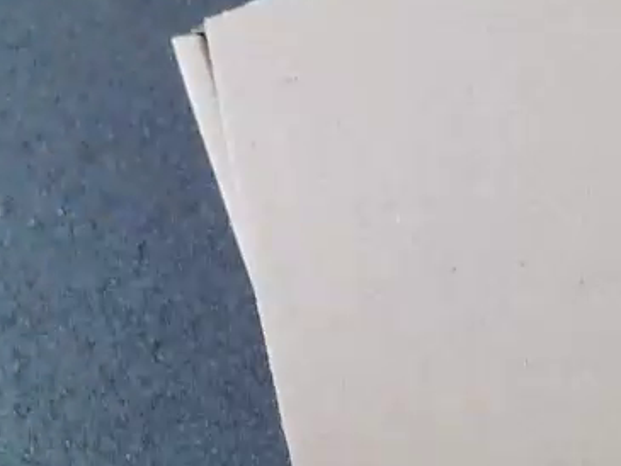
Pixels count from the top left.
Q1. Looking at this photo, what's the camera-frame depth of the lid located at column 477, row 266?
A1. Somewhere near 0.161 metres.

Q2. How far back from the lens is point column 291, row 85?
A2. I'd estimate 0.179 metres.

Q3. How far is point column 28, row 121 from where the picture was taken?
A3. About 0.292 metres from the camera.

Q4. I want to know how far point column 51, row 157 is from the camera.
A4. About 0.288 metres.

